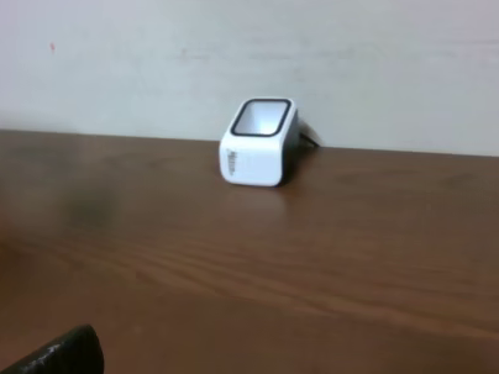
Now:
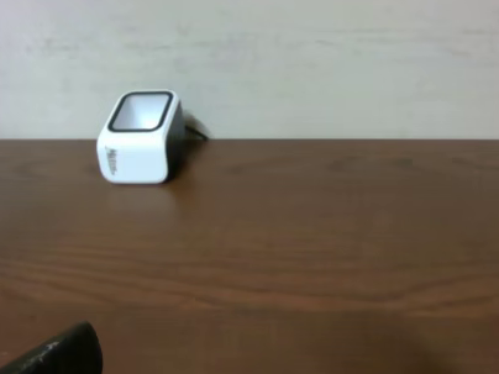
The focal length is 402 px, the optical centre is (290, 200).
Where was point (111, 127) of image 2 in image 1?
[233, 131]
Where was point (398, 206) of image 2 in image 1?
out of view
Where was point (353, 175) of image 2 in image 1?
[471, 194]
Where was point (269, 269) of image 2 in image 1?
[378, 283]
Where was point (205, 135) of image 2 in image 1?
[317, 142]
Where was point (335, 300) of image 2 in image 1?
[447, 324]
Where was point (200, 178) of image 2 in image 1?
[311, 184]
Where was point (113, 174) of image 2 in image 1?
[231, 175]
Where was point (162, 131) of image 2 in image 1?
[279, 137]
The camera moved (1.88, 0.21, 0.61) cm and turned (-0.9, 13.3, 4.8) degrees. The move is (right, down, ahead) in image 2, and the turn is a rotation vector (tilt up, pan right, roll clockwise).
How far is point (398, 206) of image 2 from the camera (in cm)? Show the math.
Same point in image 1: out of view, so can't triangulate
Estimated depth ~ 44.8 cm
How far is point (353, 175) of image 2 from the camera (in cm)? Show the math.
Same point in image 1: (471, 194)
Lens distortion: small
With the camera's turn undone = (471, 194) rotated by (0.9, -13.3, -4.8) degrees = (367, 178)
Disparity in x = 367 - 353 = 14 px
Pixels from centre = 367 - 290 = 77 px
Depth = (focal length * move right - pixels from centre * move ahead) / disparity = (402 * 1.88 - 77 * 0.61) / 14 = (755.76 - 46.97) / 14 = 708.79 / 14 = 50.6 cm
